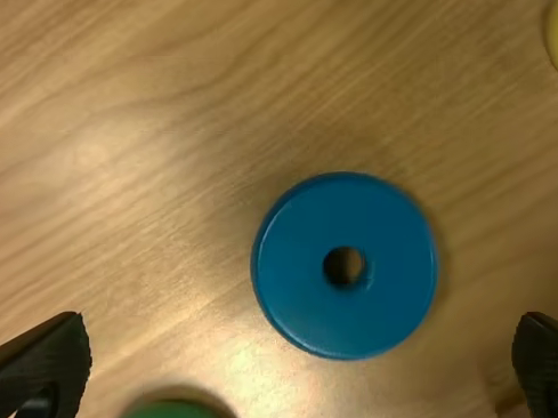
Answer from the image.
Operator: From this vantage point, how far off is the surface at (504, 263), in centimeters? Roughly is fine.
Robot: approx. 17 centimeters
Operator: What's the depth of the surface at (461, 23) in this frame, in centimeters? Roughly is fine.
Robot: approx. 17 centimeters
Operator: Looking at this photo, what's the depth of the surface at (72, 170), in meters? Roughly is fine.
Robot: approx. 0.18 meters
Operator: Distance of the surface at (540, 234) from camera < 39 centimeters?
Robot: yes
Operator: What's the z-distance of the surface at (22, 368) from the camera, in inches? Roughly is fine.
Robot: approx. 3 inches
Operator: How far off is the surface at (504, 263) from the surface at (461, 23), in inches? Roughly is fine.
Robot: approx. 4 inches
